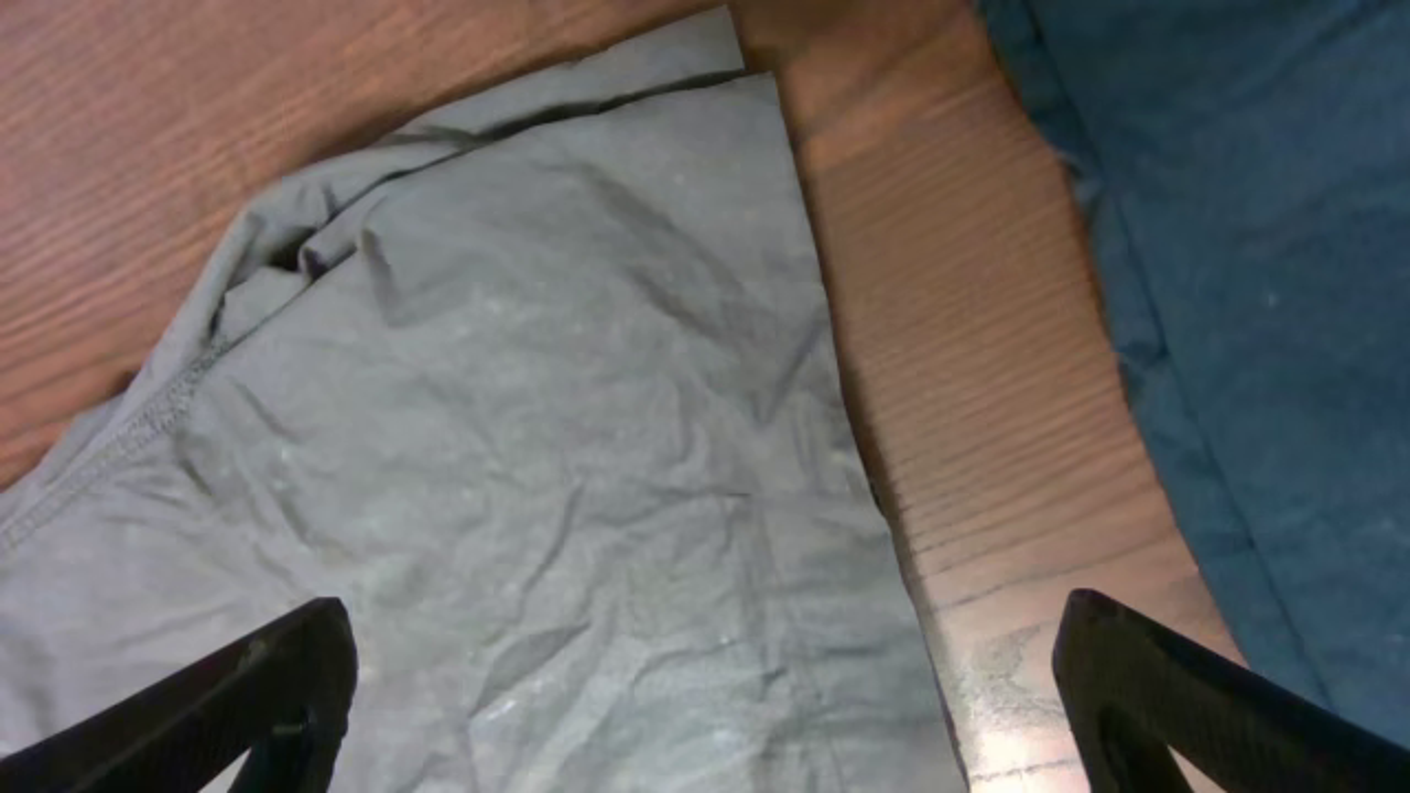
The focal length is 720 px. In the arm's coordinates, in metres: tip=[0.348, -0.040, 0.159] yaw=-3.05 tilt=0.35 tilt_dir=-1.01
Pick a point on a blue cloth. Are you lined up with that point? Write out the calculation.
Blue cloth: pixel (1217, 106)
Spot straight below the gripper: (776, 435)
Offset right in the image ~ 0.131 m
Offset up in the image ~ 0.108 m
Image right, in the arm's axes = (cos(yaw), sin(yaw)) = (cos(-3.05), sin(-3.05)) = (-0.996, -0.091)
Image up, in the arm's axes = (-sin(yaw), cos(yaw)) = (0.091, -0.996)
Move = offset right * image right + offset up * image up = 0.131 * (-0.996, -0.091) + 0.108 * (0.091, -0.996) = (-0.121, -0.119) m
Target = tip + move = (0.348, -0.040) + (-0.121, -0.119) = (0.227, -0.159) m
Length of the move = sqrt((-0.121)**2 + (-0.119)**2) = 0.170 m
Lined up (within 0.02 m)? 0.170 >= 0.02, so no
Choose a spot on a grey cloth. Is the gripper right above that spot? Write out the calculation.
Grey cloth: pixel (476, 419)
Spot straight below the gripper: (776, 435)
Offset right in the image ~ -0.117 m
Offset up in the image ~ 0.003 m
Image right, in the arm's axes = (cos(yaw), sin(yaw)) = (cos(-3.05), sin(-3.05)) = (-0.996, -0.091)
Image up, in the arm's axes = (-sin(yaw), cos(yaw)) = (0.091, -0.996)
Move = offset right * image right + offset up * image up = -0.117 * (-0.996, -0.091) + 0.003 * (0.091, -0.996) = (0.117, 0.008) m
Target = tip + move = (0.348, -0.040) + (0.117, 0.008) = (0.465, -0.032) m
Length of the move = sqrt(0.117**2 + 0.008**2) = 0.117 m
Lined up (within 0.02 m)? 0.117 >= 0.02, so no
